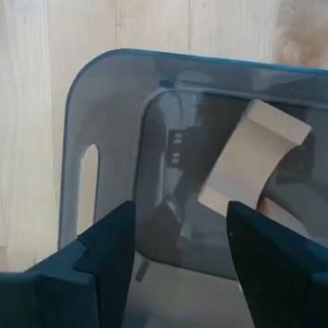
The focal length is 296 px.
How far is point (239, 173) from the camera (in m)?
0.172
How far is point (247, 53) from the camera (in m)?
0.187
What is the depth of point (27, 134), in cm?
21.6
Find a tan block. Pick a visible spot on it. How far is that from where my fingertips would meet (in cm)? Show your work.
Where the fingertips would meet: at (179, 218), depth: about 11.0 cm
Tan block: at (254, 164), depth: about 17.0 cm
Ahead = object depth - fingertip depth = 17.0 - 11.0 = 6.0 cm
Right of the fingertips: about 4.9 cm
Down from the fingertips: about -2.0 cm
Straight-line distance = sqrt(ahead^2 + right^2 + down^2) = sqrt(6.0^2 + 4.9^2 + (-2.0)^2) = 8.0 cm
